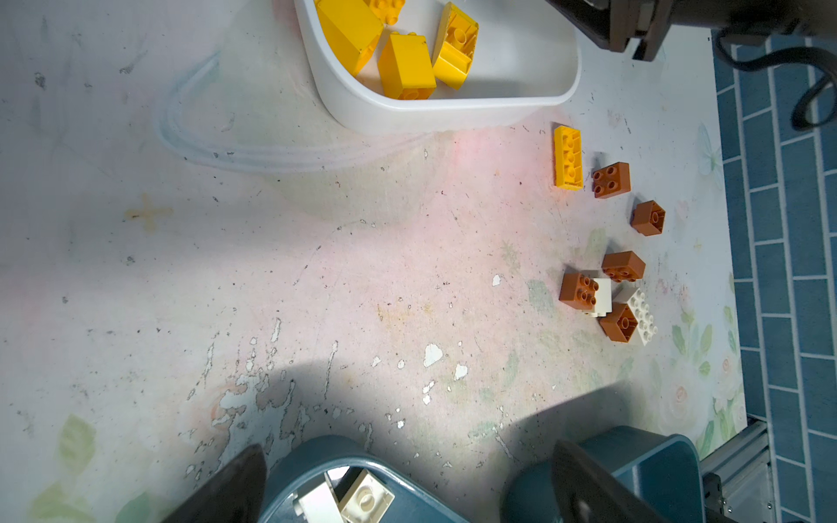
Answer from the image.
The distance separating the long yellow lego at pixel <567, 156> from the fingertips is 14 in.
